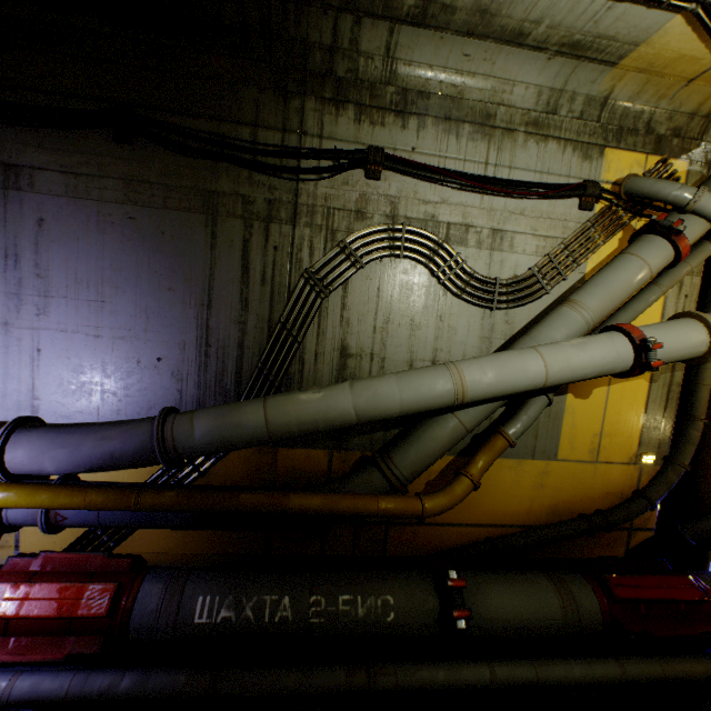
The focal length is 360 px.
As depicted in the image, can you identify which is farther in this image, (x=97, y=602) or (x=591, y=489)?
(x=591, y=489)

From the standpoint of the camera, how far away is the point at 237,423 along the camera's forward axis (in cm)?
353

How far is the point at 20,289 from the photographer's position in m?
4.27

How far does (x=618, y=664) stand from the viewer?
153 inches

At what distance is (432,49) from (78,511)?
6.74 m

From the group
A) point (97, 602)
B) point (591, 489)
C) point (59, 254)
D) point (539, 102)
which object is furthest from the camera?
point (591, 489)

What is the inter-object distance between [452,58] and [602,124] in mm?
2300

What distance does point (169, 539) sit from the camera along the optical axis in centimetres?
480

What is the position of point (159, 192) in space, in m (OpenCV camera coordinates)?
(-2.39, -1.98, 4.33)

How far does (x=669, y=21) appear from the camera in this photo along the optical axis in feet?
12.2

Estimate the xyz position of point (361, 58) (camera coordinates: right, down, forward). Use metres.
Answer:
(0.07, -3.65, 4.36)

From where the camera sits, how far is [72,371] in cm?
443

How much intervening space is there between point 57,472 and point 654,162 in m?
8.24

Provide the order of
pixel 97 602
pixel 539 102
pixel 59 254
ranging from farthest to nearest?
pixel 539 102 → pixel 59 254 → pixel 97 602

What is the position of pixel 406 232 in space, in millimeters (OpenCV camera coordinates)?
(667, -1619, 4688)

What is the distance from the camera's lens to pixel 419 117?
458cm

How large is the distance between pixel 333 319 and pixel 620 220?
4.24 m

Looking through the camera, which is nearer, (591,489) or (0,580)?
(0,580)

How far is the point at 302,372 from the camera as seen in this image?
476cm

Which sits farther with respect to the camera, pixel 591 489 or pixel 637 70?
pixel 591 489

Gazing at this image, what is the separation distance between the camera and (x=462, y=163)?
471 centimetres

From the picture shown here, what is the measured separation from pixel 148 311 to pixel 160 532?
295 centimetres

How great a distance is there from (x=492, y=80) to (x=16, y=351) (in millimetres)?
6852
